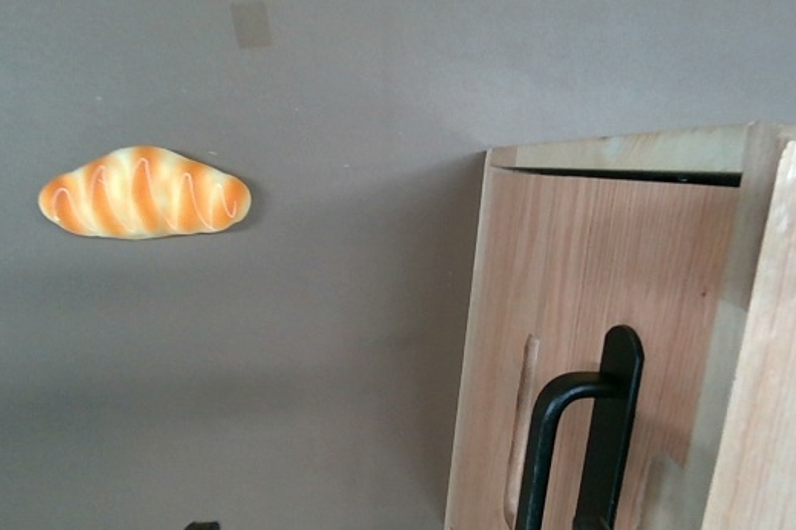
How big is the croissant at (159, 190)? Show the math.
True size ≈ 13.6 cm
Endpoints: (37, 202), (244, 183)
Size in the image = √((244 − 37)² + (202 − 183)²) = 208 px
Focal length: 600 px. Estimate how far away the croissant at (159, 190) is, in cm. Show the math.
Distance = focal length × true size ÷ size in the image = 600 × 13.6 ÷ 208 = 39.2 cm
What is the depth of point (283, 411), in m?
0.488
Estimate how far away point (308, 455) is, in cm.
50.1
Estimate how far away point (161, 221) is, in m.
0.410
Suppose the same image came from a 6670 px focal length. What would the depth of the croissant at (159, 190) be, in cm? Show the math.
Distance = focal length × true size ÷ size in the image = 6670 × 13.6 ÷ 208 = 436.1 cm
